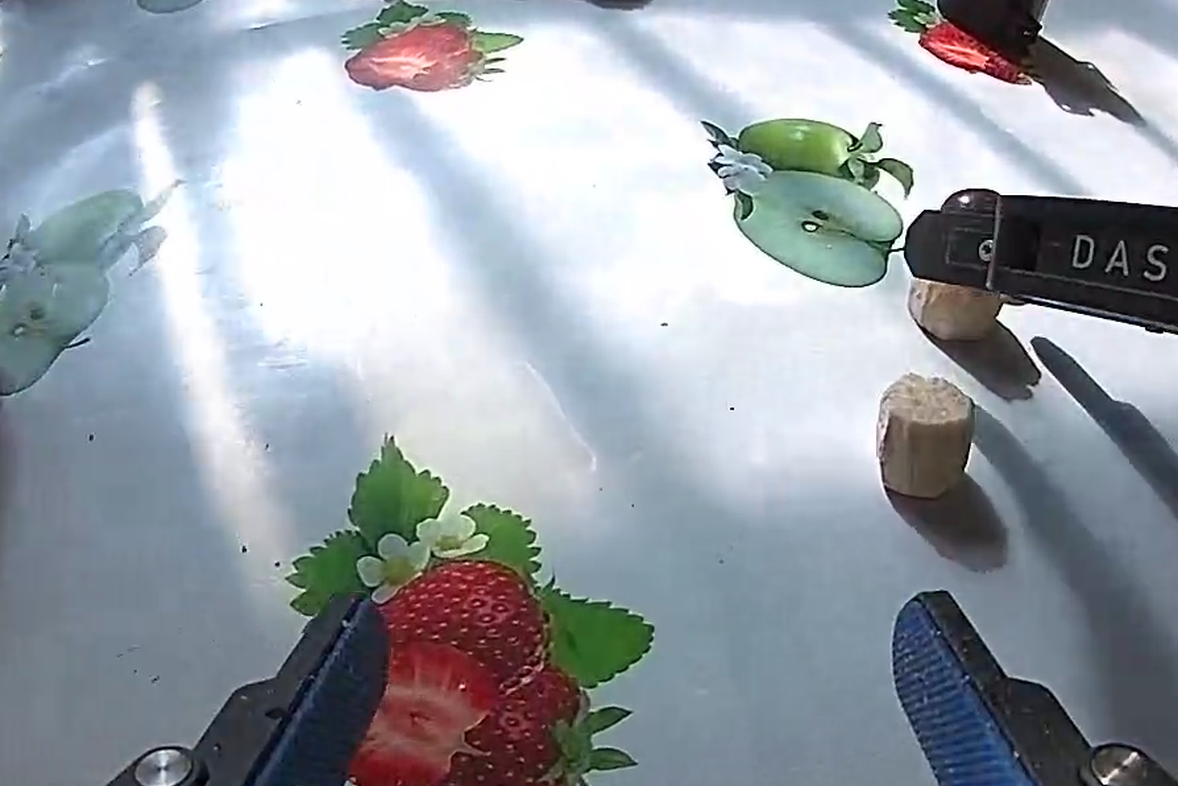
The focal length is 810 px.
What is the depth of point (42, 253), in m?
0.23
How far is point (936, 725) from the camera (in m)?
0.10
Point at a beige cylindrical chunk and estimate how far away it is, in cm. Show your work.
Position in the image: (925, 418)
Edge pixels: (916, 498), (931, 377)
Apparent size = √((931 − 916)² + (498 − 377)²) = 122 px
Physical size ≈ 3.0 cm
Distance = focal length × physical size ÷ apparent size = 810 × 3.0 ÷ 122 = 19.9 cm
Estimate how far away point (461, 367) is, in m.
0.21
